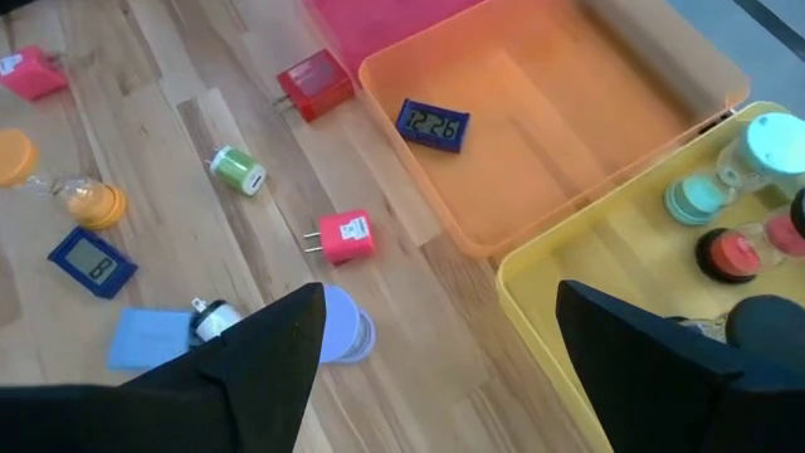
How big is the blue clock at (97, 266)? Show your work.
True size ≈ 6.8 cm
Edge pixels: (62, 239), (123, 286)
Size in the image = √((123 - 62)² + (286 - 239)²) = 77 px
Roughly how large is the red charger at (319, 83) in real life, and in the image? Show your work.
True size ≈ 5.8 cm
Edge pixels: (289, 101), (344, 70)
Size in the image = √((344 - 289)² + (101 - 70)²) = 63 px
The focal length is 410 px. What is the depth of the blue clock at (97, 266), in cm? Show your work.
Depth = focal length · true size / size in the image = 410 · 6.8 / 77 = 36.2 cm
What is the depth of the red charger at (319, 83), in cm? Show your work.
Depth = focal length · true size / size in the image = 410 · 5.8 / 63 = 37.7 cm
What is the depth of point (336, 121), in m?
0.388
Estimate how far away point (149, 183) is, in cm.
37.5
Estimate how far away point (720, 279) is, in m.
0.321
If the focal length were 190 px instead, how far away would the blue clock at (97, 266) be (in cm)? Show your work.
Depth = focal length · true size / size in the image = 190 · 6.8 / 77 = 16.8 cm
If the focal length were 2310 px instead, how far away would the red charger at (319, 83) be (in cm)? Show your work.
Depth = focal length · true size / size in the image = 2310 · 5.8 / 63 = 212.7 cm
